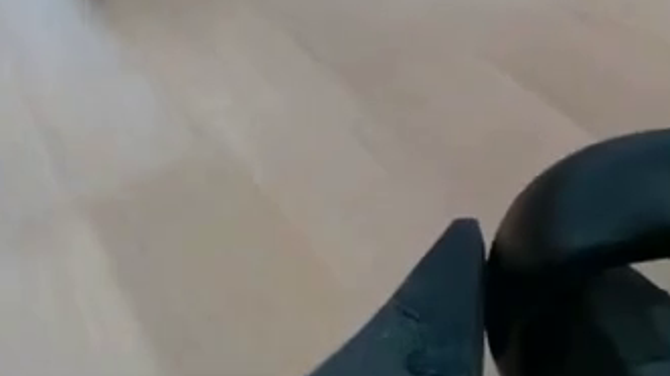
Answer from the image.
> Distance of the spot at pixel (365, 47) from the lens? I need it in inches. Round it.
Around 10 inches.
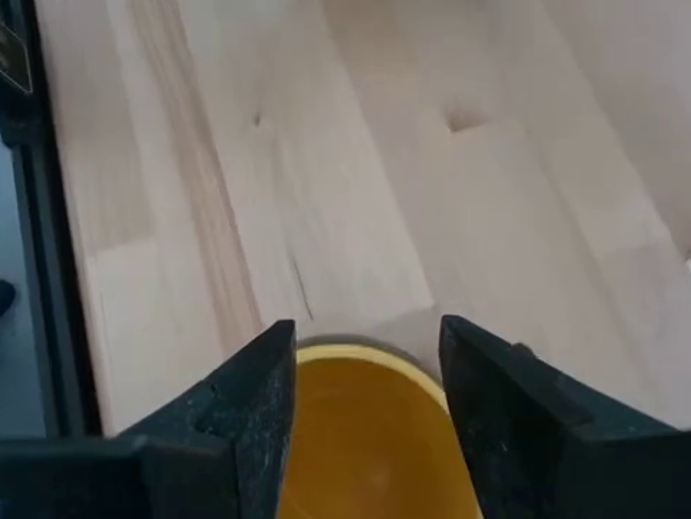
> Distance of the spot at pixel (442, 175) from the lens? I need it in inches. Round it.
Around 11 inches.
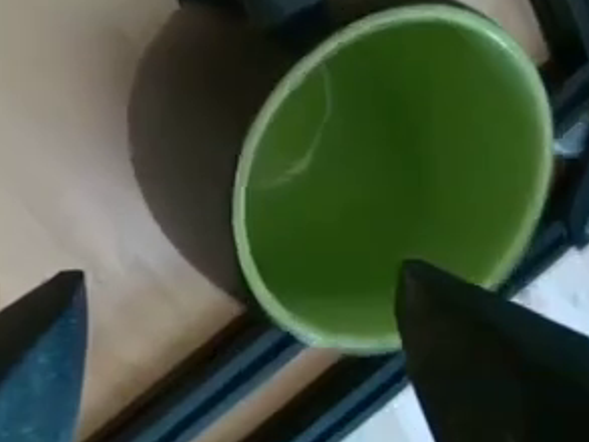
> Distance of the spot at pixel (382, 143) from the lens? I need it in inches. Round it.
Around 8 inches.
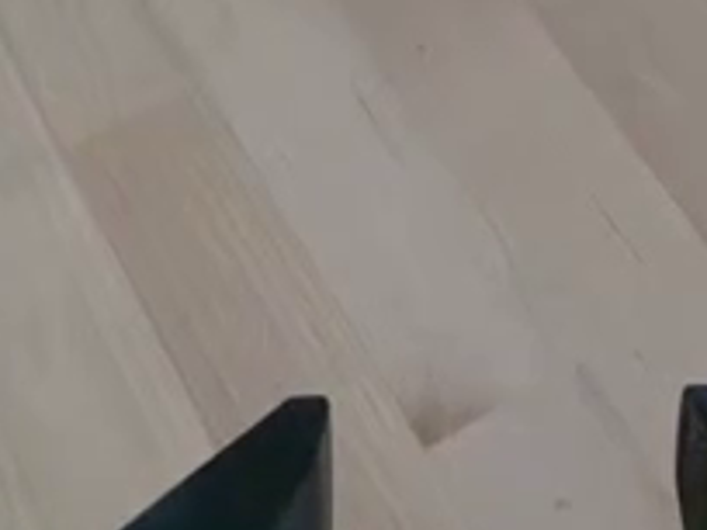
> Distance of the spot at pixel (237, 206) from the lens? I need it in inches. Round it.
Around 13 inches.
